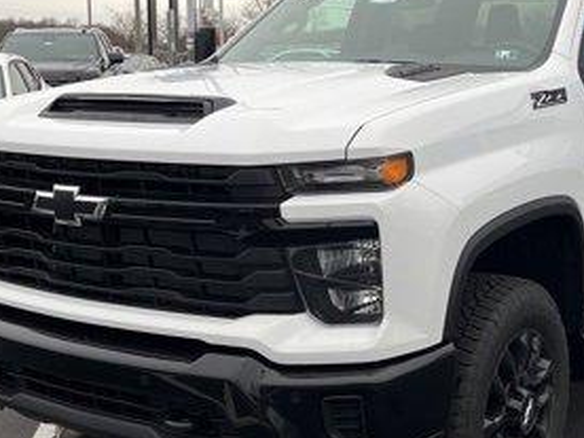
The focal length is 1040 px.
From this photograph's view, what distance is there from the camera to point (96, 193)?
3.13 meters

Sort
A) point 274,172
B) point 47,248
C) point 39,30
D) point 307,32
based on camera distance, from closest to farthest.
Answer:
point 274,172 → point 47,248 → point 307,32 → point 39,30

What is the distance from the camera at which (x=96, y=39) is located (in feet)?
63.8

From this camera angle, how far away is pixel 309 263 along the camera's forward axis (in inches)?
111

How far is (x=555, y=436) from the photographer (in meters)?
3.62

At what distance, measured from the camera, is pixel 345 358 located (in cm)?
280

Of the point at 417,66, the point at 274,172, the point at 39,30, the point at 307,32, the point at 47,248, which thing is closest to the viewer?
the point at 274,172

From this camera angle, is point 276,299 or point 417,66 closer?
point 276,299

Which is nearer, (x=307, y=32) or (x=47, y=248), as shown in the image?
(x=47, y=248)

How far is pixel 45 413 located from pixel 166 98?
103cm

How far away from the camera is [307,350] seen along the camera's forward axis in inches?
110

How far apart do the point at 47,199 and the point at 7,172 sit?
0.87ft

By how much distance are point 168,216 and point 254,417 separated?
0.62 m

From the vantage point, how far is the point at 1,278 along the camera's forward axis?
11.7 ft

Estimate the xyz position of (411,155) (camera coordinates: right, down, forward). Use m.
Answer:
(0.33, -0.18, 2.86)

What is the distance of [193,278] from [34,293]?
0.66 m

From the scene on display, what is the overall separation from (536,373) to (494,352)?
0.46 metres

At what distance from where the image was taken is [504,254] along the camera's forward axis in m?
3.57

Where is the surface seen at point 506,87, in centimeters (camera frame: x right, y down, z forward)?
(71, -44, 339)

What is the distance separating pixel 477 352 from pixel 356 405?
488 mm

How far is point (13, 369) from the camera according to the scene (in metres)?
3.37

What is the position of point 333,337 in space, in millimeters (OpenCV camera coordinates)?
(113, 320, 2819)
